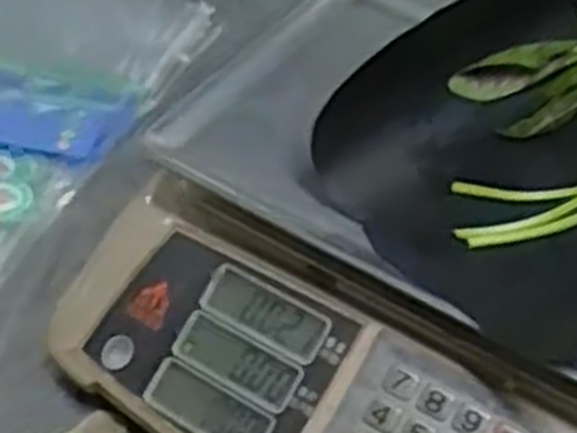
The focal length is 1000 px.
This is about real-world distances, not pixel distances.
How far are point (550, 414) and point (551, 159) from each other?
15.6 cm

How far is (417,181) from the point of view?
1.862 feet

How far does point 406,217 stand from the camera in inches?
21.81

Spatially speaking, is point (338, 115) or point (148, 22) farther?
point (148, 22)

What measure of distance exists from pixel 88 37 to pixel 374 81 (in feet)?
1.117

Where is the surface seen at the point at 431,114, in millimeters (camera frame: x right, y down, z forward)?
(85, -61, 593)

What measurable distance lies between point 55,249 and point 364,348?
0.766 ft

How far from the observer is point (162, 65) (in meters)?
0.804

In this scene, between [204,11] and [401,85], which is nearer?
[401,85]

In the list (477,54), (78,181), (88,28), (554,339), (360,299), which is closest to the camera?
(554,339)

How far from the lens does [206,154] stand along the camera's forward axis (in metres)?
0.585

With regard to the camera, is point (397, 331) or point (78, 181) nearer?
point (397, 331)

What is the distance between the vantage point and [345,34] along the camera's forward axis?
2.215 feet

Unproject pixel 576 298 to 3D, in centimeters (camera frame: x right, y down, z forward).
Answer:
(14.8, 4.2, 50.4)

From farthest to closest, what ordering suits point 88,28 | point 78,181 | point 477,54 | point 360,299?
point 88,28
point 78,181
point 477,54
point 360,299

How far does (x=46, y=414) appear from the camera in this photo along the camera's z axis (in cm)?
58.2

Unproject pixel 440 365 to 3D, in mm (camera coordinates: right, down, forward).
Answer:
(80, 79, 521)

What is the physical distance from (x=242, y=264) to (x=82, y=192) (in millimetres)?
180

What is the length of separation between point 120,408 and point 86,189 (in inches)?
7.44

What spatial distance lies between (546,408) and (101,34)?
493 mm

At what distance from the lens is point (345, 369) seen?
53.6cm

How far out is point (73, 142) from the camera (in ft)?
2.407

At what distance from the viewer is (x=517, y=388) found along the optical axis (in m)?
0.511
